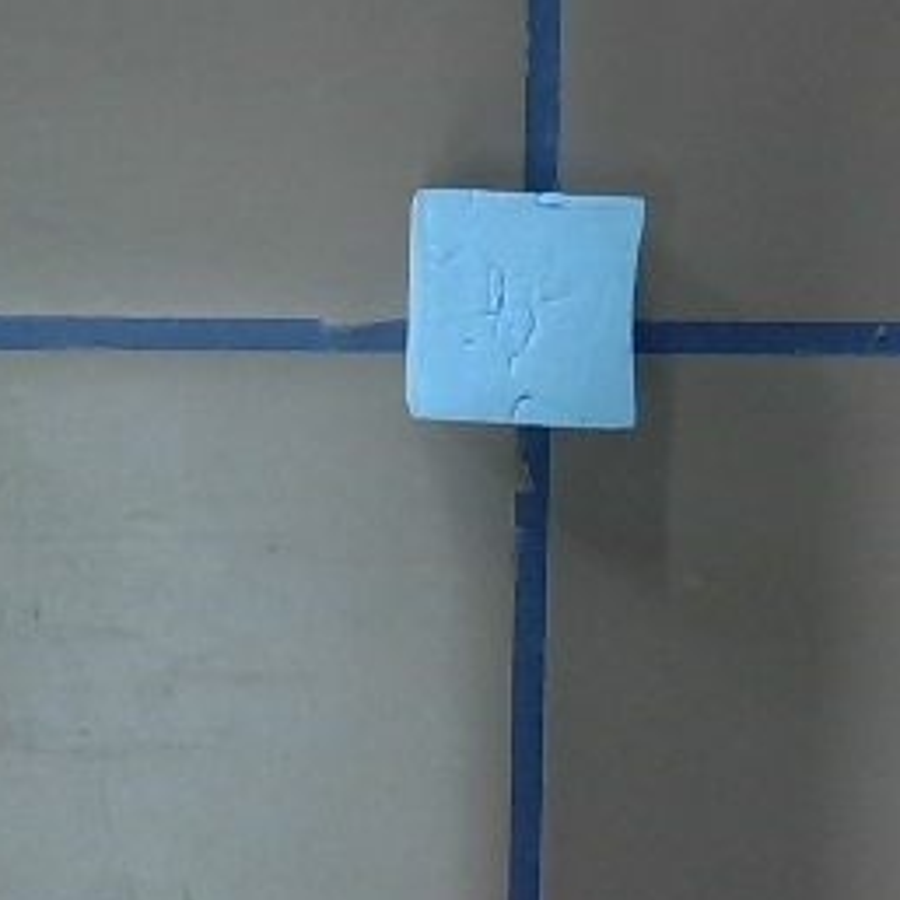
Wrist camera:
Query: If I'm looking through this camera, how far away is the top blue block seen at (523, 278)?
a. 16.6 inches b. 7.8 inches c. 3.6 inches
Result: a. 16.6 inches
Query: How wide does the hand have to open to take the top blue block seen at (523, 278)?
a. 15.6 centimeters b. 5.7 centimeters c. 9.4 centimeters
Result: b. 5.7 centimeters
